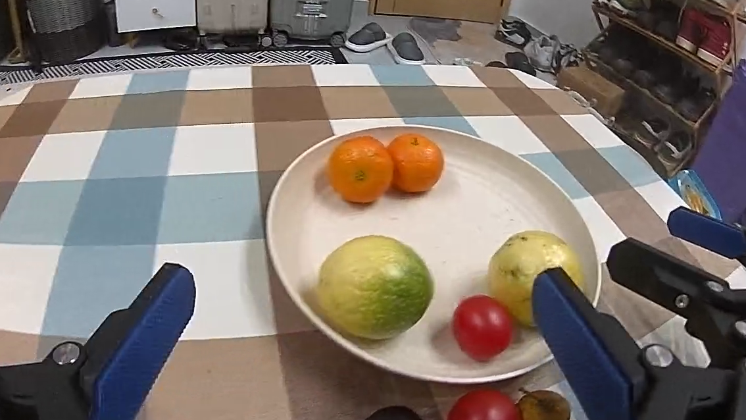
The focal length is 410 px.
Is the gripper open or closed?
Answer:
The gripper is open.
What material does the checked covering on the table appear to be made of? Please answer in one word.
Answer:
Fabric
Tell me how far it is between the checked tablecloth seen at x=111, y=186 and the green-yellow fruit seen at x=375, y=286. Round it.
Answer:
0.24 metres
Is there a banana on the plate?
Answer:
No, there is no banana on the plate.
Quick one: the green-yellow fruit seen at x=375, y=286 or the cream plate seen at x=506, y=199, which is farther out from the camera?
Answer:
The cream plate
